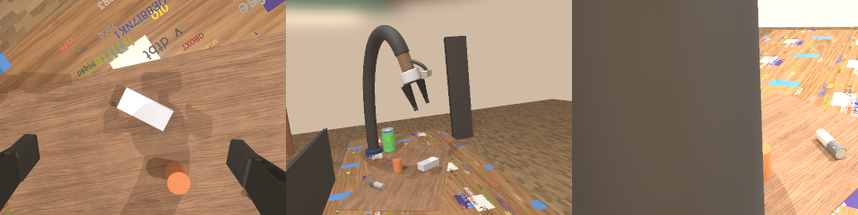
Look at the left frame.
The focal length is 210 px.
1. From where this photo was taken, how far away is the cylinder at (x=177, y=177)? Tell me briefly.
The camera sees the cylinder at (x=177, y=177) at a depth of 33.4 centimetres.
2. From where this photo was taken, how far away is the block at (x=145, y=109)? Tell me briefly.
The camera sees the block at (x=145, y=109) at a depth of 34.8 centimetres.
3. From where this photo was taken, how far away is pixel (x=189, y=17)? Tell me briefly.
The camera sees pixel (x=189, y=17) at a depth of 35.9 centimetres.
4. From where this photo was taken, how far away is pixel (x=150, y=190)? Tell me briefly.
The camera sees pixel (x=150, y=190) at a depth of 39.1 centimetres.
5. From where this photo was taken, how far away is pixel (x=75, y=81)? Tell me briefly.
The camera sees pixel (x=75, y=81) at a depth of 38.0 centimetres.
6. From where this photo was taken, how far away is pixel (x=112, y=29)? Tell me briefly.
The camera sees pixel (x=112, y=29) at a depth of 36.8 centimetres.
